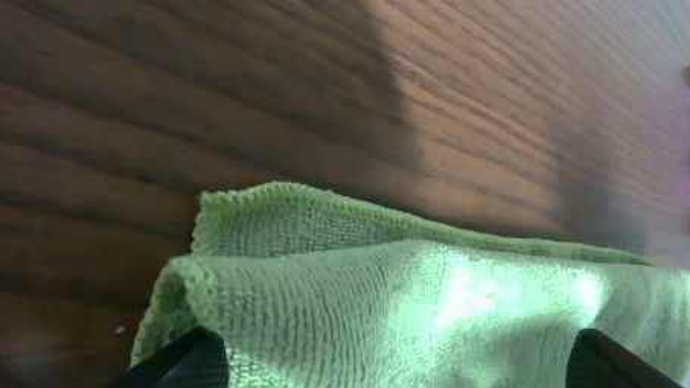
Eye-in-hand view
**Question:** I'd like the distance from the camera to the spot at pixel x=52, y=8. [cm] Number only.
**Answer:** 8.9

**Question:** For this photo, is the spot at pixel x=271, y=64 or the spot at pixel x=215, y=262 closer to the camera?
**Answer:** spot at pixel x=215, y=262

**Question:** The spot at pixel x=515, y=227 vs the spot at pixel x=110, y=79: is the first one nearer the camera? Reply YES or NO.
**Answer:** NO

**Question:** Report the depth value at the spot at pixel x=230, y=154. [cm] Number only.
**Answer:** 11.3

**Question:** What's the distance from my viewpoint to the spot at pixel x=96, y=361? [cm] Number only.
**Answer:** 9.9

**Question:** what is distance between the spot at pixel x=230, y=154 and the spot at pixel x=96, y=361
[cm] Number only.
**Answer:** 4.8

